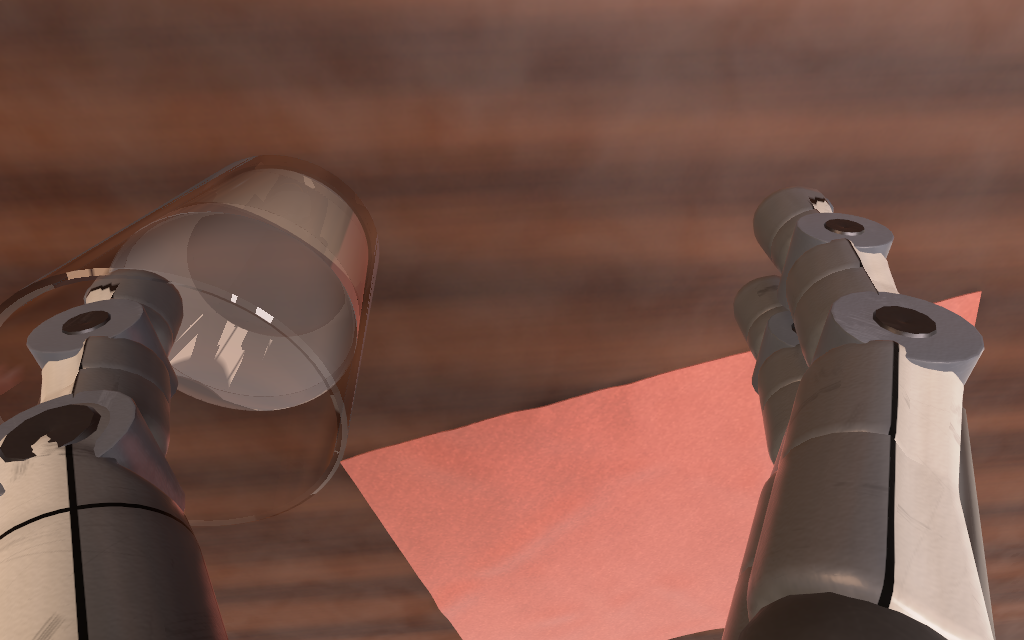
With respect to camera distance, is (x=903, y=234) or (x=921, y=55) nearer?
(x=921, y=55)

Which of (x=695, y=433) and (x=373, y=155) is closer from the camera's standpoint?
(x=373, y=155)

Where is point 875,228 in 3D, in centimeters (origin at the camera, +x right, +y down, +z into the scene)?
(6.7, -1.7, 9.9)

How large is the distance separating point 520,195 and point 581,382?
0.307 feet

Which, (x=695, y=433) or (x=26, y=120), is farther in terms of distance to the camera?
(x=695, y=433)

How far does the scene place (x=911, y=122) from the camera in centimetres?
19.1

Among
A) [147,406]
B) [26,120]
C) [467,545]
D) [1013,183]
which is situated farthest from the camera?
[467,545]

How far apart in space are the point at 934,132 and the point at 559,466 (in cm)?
20.7

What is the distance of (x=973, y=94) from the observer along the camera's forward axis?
0.188 metres

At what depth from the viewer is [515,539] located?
0.986 ft

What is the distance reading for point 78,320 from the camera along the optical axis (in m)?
0.099

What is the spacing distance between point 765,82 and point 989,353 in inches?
7.31

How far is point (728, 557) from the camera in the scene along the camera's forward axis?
12.87 inches

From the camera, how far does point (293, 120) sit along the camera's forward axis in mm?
176

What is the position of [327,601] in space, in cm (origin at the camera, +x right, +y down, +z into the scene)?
(-11.1, 16.9, 32.1)

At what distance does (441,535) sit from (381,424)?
8.7cm

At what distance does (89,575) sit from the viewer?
55 millimetres

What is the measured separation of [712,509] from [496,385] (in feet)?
0.505

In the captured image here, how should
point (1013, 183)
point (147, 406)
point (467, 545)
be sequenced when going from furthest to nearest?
point (467, 545) > point (1013, 183) > point (147, 406)

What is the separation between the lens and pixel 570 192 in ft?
0.642

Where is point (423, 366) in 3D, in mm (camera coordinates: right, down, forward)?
(-38, 20, 233)

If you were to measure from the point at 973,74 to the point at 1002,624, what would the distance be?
1.426 feet

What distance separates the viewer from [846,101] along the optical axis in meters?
0.186
